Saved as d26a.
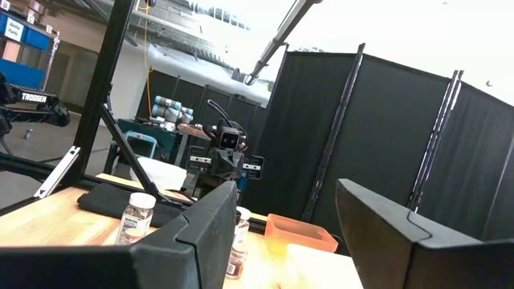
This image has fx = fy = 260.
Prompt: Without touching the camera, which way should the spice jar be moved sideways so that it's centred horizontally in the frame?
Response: right

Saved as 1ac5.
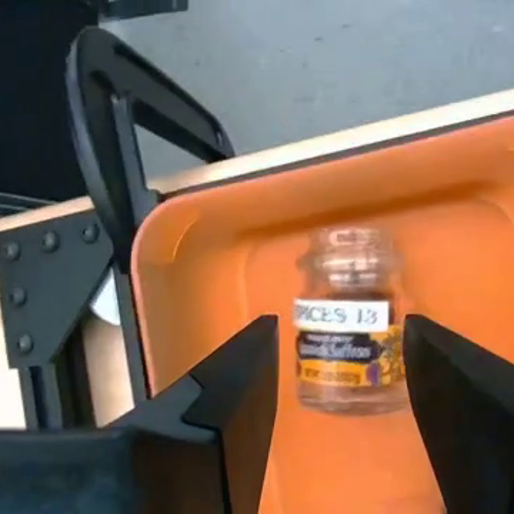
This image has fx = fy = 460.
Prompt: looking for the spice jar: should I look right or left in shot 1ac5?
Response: right

